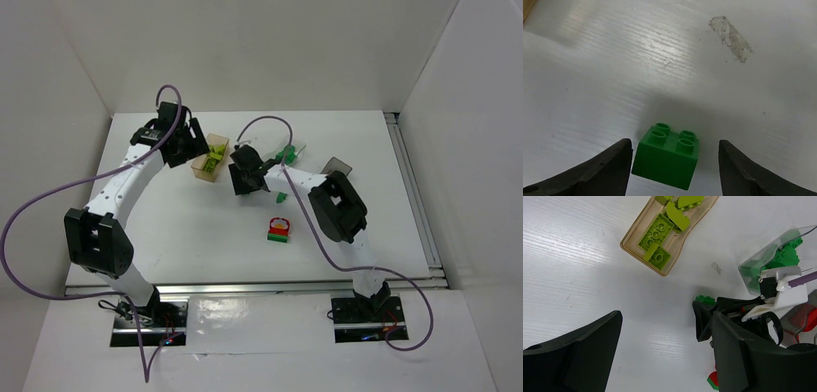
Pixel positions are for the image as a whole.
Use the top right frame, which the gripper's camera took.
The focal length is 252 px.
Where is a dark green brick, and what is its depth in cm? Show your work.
Pixel: (665, 164)
Opposite edges: (638, 145), (696, 163)
Apparent span = √((696 - 638)² + (163 - 145)²) = 61 px
Physical span ≈ 3.1 cm
Depth = focal length · physical span / apparent span = 252 · 3.1 / 61 = 12.8 cm
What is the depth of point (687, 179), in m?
0.131
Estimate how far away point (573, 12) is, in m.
0.147
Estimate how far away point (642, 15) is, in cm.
14.4
